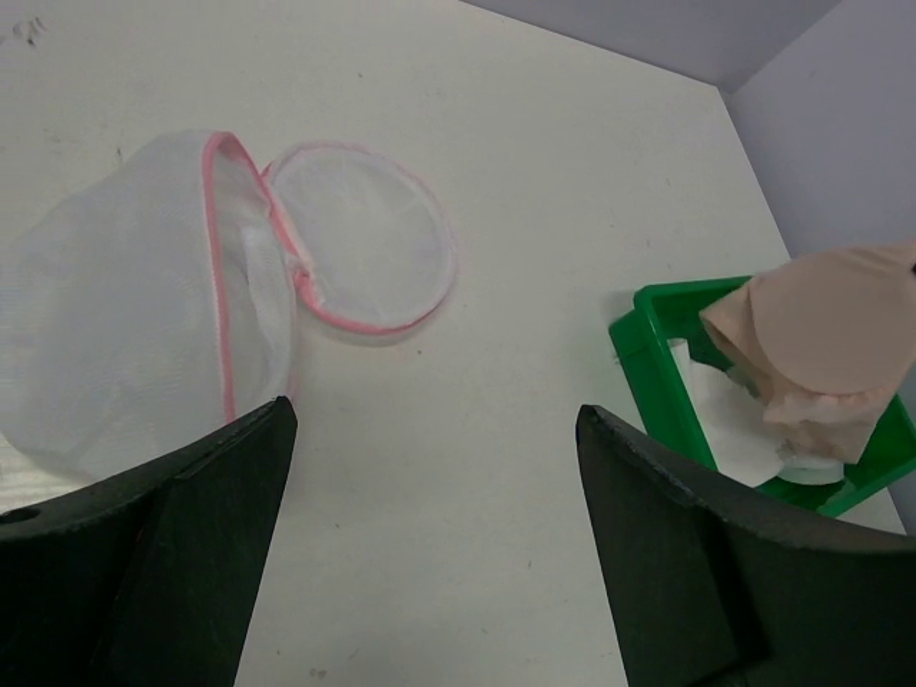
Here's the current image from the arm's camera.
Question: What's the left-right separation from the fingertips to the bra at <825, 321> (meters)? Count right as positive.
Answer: +0.278

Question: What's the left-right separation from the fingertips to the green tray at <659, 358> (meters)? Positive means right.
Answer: +0.178

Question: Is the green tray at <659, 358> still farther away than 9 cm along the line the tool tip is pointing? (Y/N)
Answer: Y

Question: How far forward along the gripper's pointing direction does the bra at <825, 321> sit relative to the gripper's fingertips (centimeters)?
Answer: 20.0

